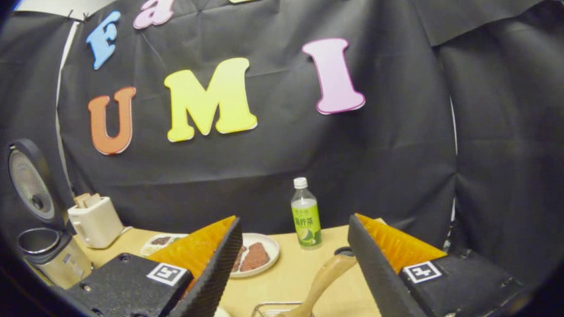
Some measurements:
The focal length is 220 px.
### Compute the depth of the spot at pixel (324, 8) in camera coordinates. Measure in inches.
25.0 in.

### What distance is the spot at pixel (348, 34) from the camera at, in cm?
63.2 cm.

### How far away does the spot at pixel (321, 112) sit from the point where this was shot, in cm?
68.1 cm.

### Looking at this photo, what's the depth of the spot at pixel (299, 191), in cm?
49.7 cm.

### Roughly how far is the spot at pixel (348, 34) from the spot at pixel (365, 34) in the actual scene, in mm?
69 mm.

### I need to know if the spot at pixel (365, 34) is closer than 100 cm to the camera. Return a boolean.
True

